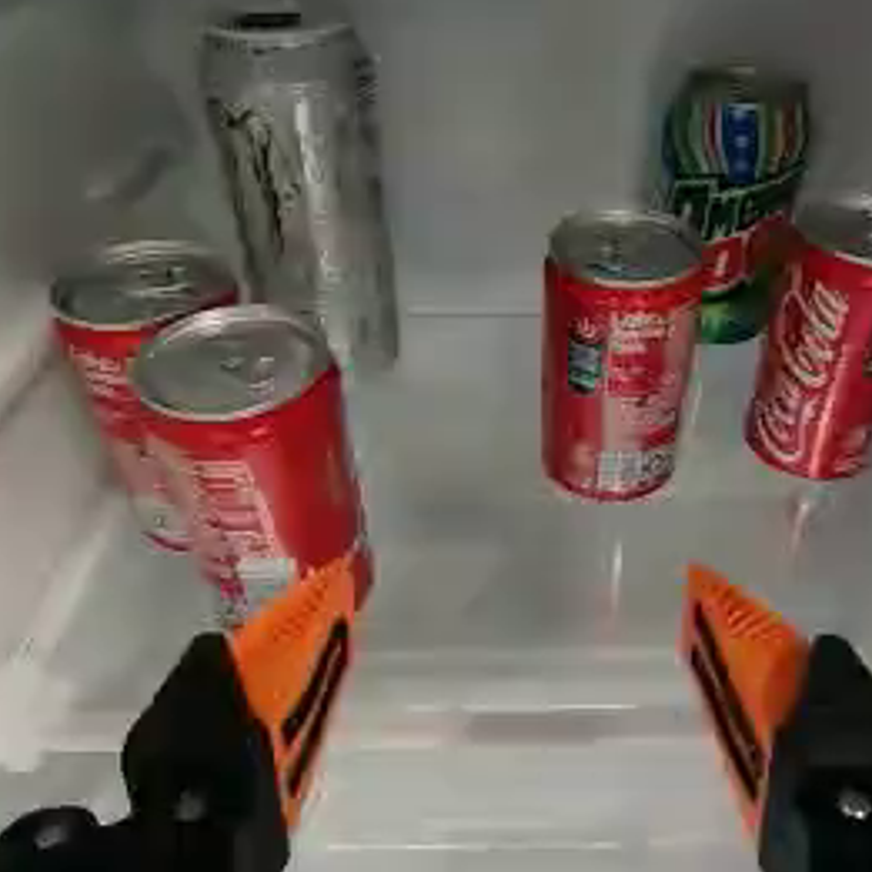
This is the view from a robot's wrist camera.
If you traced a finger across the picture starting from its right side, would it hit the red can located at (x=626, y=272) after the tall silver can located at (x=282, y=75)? no
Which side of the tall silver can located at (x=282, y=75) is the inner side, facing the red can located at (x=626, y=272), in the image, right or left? right
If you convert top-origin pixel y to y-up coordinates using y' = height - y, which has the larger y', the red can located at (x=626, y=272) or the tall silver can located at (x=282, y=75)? the tall silver can
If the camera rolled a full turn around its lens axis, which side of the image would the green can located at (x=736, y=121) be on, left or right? right
